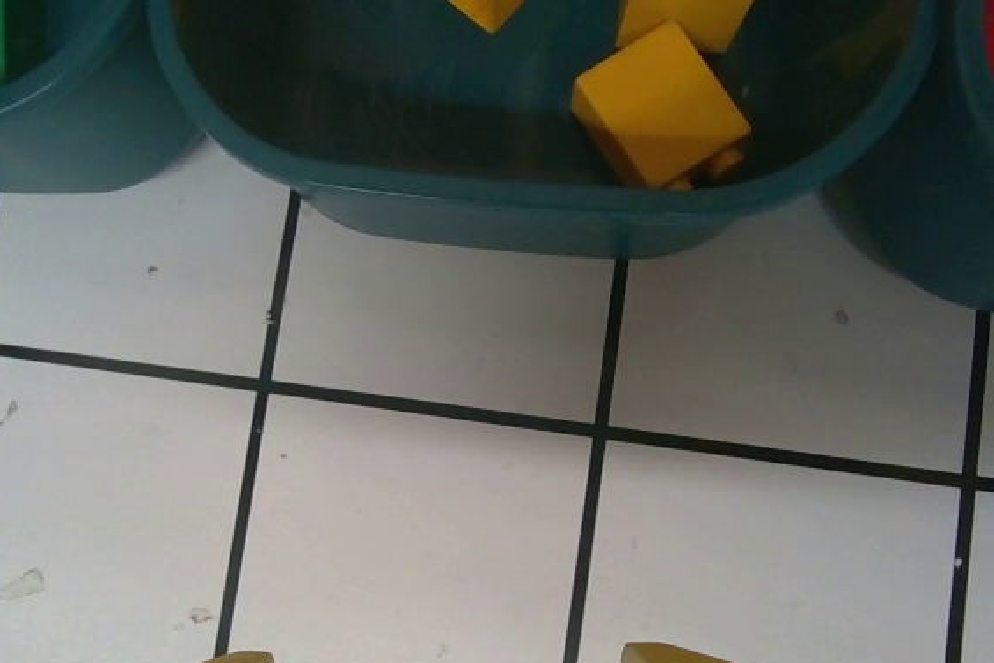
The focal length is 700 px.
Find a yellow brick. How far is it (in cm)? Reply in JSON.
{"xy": [651, 104], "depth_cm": 18.5}
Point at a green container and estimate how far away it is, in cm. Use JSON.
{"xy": [421, 127], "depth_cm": 20.6}
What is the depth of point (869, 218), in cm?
18.0
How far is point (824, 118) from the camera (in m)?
0.158
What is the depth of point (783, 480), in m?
0.192
